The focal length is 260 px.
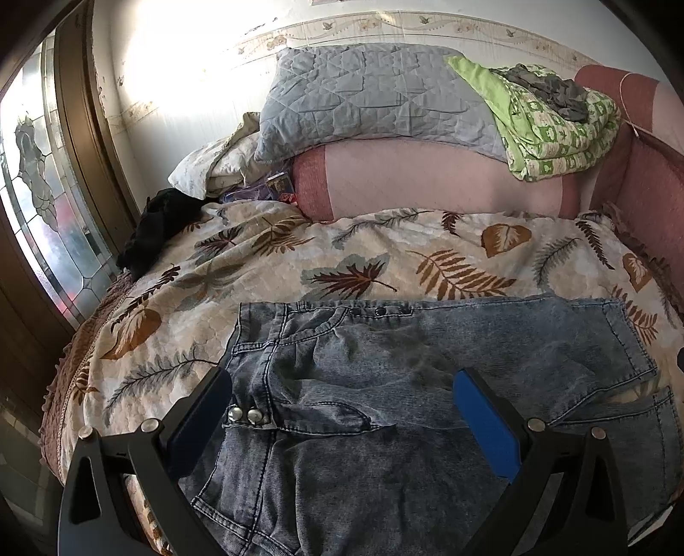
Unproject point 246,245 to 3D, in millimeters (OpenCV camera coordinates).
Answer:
(-192, -99, 502)

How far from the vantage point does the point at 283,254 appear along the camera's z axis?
50.2cm

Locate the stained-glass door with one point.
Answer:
[39, 205]

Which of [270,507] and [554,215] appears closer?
[270,507]

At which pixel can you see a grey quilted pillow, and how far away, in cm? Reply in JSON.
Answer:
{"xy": [372, 99], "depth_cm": 44.4}

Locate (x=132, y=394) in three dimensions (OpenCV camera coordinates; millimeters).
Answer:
(-309, 149, 275)

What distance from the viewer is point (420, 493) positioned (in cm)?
15.9

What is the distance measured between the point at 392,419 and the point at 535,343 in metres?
0.213

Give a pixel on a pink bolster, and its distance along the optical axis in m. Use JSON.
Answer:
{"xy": [428, 175], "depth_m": 0.528}

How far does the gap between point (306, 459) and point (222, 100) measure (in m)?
1.018

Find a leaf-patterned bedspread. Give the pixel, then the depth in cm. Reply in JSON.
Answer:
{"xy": [364, 257], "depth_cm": 45.4}

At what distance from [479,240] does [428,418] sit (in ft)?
1.246

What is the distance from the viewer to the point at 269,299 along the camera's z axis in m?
0.406

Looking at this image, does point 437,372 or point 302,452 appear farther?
point 437,372

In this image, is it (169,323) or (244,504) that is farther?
(169,323)

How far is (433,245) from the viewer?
0.452 metres

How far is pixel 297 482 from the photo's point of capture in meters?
0.176

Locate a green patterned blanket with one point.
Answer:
[552,124]

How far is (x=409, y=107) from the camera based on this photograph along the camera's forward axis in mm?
435

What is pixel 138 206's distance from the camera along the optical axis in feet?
2.913

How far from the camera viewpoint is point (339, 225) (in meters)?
0.570

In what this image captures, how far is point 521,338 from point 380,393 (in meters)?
0.202
